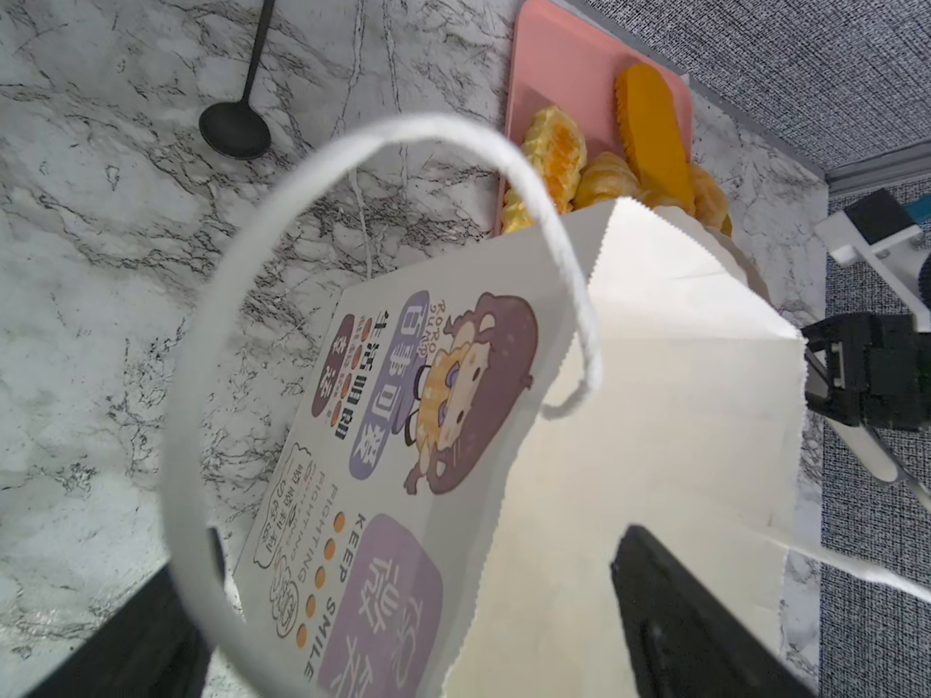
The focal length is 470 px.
Does the right side of the frame lie nearer to the black spoon at <235, 131> than the left side does? Answer in JSON.

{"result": "no"}

Suppose a sheet of paper hides the photo's left half. Would most of the black spoon at <235, 131> be hidden? Answer in JSON.

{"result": "yes"}

